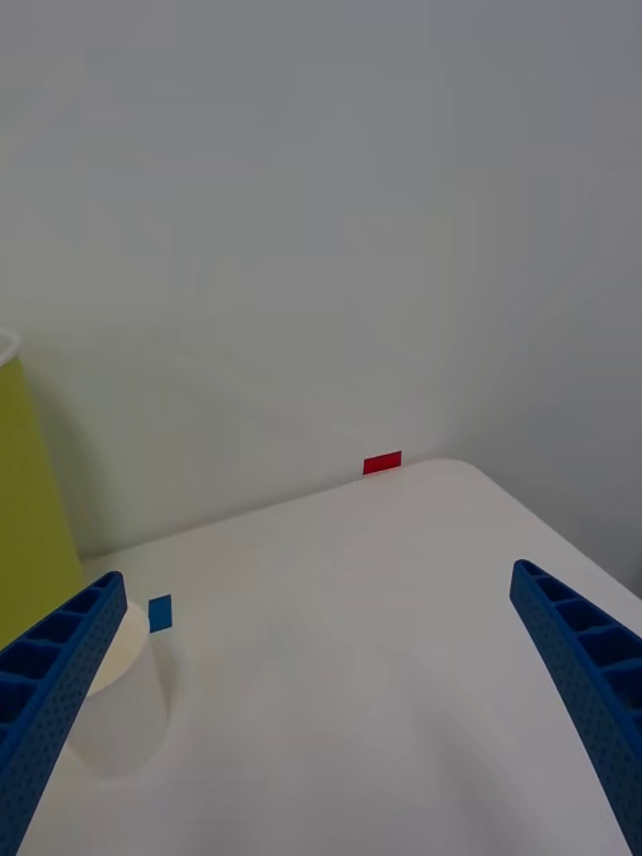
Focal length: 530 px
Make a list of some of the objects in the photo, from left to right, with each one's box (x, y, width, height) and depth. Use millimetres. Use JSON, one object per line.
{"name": "white cup", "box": [67, 602, 102, 175], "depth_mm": 282}
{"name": "blue tape piece", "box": [148, 595, 25, 38], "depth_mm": 423}
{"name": "red tape piece", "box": [362, 451, 39, 25], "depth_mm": 562}

